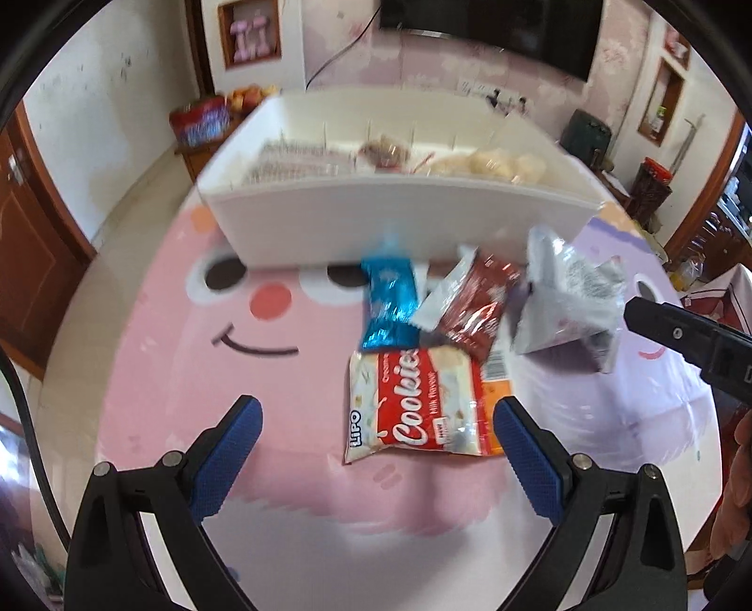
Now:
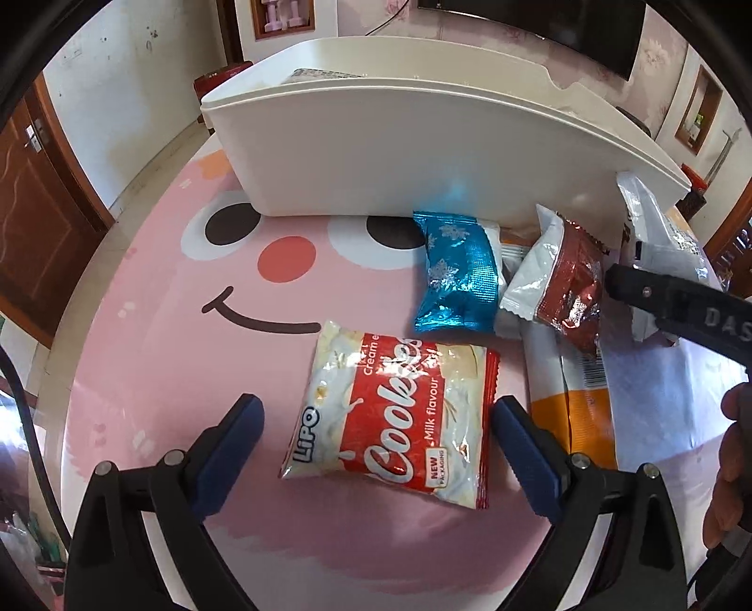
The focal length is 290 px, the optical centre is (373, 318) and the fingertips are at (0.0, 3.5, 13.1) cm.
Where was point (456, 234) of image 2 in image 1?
[391, 276]
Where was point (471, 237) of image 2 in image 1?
[402, 276]
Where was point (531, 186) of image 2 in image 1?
[454, 230]
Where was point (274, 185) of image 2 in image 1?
[258, 250]
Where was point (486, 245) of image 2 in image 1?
[413, 282]
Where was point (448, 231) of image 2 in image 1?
[385, 274]
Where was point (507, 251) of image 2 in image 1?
[432, 283]
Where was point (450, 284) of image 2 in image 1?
[385, 315]
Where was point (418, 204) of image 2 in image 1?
[364, 253]
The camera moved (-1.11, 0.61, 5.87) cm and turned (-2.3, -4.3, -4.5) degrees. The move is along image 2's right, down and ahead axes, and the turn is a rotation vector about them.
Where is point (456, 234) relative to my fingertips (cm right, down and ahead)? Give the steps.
Match in image 1: (391, 276)
Lens distortion: too large to triangulate
Depth by eye: about 12.6 cm
Right of the camera: about 3.8 cm
Down from the camera: about -3.9 cm
Offset = (right, down, depth) - fingertips = (3.8, -3.9, 12.6) - (0.0, 3.5, 13.1) = (3.8, -7.4, -0.5) cm
Between the fingers? no
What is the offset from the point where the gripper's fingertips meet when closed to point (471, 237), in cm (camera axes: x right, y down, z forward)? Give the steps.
Match in image 1: (402, 276)
Lens distortion: too large to triangulate
Depth by eye: about 12.5 cm
Right of the camera: about 4.5 cm
Down from the camera: about -3.8 cm
Offset = (right, down, depth) - fingertips = (4.5, -3.8, 12.5) - (0.0, 3.5, 13.1) = (4.5, -7.3, -0.6) cm
Between the fingers? no
